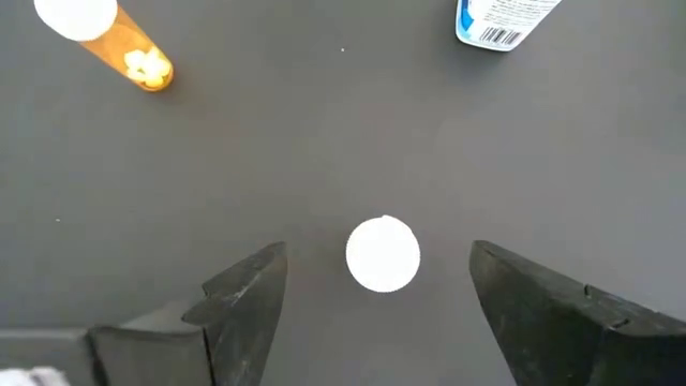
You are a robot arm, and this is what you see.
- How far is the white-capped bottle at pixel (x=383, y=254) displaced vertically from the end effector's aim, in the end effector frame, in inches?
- Down 0.4 inches.
